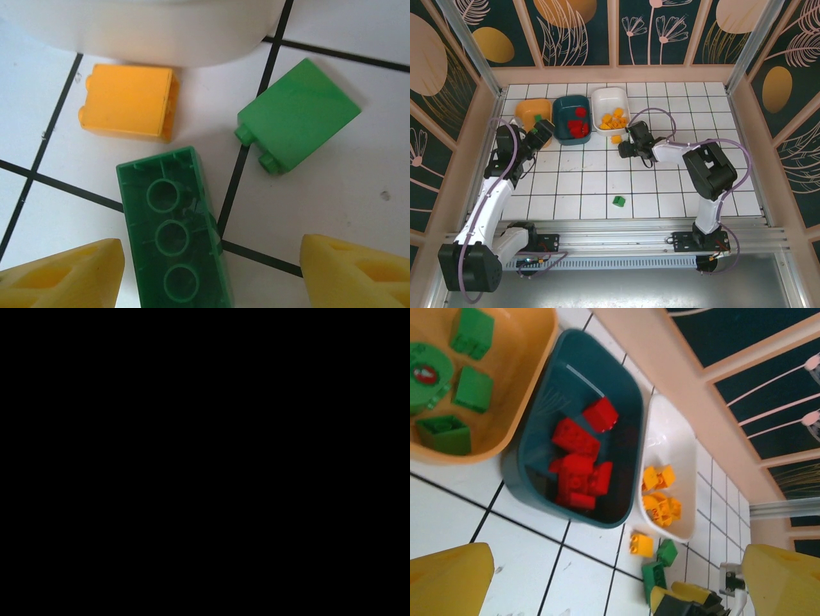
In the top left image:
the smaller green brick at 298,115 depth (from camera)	101 mm
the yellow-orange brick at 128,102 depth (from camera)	112 mm
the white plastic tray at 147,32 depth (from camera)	90 mm
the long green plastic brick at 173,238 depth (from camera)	102 mm
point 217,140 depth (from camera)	120 mm
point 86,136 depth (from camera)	129 mm
